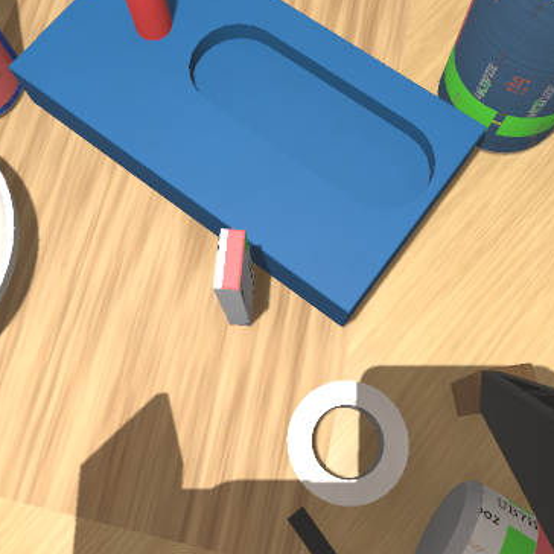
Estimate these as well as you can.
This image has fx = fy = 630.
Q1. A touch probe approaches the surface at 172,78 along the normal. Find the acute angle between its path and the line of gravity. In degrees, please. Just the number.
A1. 0

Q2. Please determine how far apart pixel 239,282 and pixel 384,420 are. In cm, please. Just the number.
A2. 10

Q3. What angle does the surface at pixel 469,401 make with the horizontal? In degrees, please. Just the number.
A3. 90

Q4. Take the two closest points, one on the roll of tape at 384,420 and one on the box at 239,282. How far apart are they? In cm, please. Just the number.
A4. 4

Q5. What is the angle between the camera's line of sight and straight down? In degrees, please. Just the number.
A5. 16

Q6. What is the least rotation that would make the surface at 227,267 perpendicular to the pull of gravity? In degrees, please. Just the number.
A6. 0

